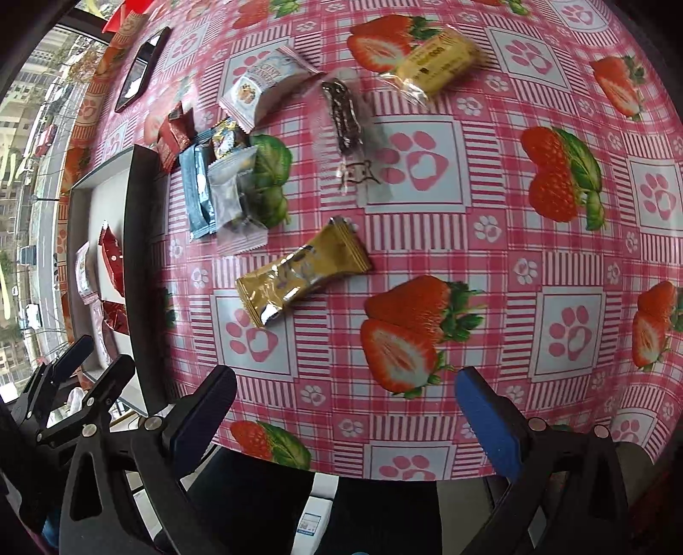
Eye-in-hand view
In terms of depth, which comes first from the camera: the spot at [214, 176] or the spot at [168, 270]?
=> the spot at [214, 176]
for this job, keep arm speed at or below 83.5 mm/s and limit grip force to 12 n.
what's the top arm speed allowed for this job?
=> 83.5 mm/s
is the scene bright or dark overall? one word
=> bright
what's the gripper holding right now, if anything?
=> nothing, it's empty
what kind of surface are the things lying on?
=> they're on a pink and white checked tablecloth with strawberries and paw prints on it.
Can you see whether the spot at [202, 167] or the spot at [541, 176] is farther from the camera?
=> the spot at [202, 167]
